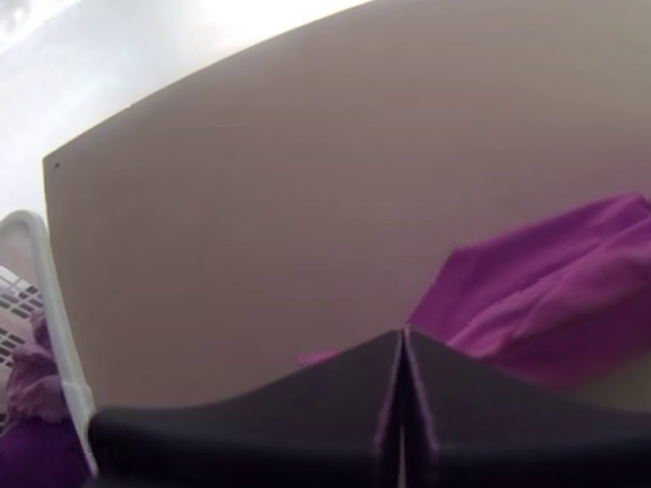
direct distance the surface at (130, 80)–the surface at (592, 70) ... 621 mm
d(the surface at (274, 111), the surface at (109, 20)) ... 294 mm
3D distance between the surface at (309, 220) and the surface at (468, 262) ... 142 mm
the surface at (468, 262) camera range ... 370 mm
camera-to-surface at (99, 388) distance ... 377 mm
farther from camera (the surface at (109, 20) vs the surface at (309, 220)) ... the surface at (109, 20)
